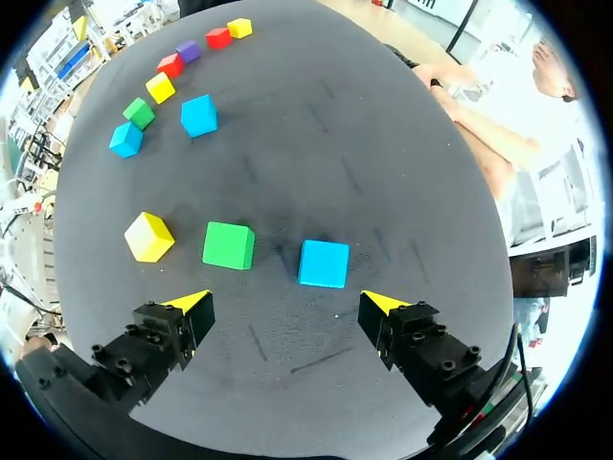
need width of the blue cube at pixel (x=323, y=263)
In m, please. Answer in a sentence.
Measured across, the blue cube at pixel (x=323, y=263) comes to 0.033 m.

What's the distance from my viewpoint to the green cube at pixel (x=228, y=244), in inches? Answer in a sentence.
The camera sees the green cube at pixel (x=228, y=244) at a depth of 5.2 in.

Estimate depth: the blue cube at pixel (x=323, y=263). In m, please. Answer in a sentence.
The blue cube at pixel (x=323, y=263) appears at a camera distance of 0.130 m.

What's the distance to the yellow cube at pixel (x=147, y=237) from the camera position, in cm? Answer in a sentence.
The yellow cube at pixel (x=147, y=237) sits 13.0 cm from the camera.

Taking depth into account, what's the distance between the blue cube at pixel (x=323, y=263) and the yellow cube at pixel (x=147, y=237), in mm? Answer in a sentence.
From the blue cube at pixel (x=323, y=263) to the yellow cube at pixel (x=147, y=237) it is 135 mm.

